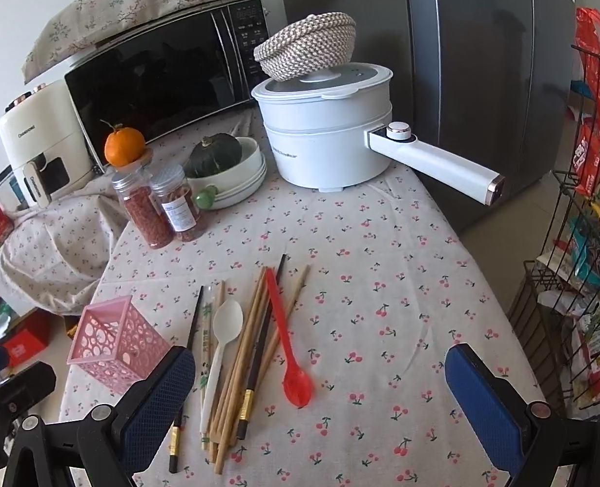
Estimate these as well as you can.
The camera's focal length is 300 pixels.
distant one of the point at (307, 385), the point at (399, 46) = point at (399, 46)
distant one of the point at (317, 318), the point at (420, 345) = point at (317, 318)
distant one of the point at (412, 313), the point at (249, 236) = point at (249, 236)
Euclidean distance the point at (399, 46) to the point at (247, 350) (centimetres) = 58.2
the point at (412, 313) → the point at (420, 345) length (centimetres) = 4.0
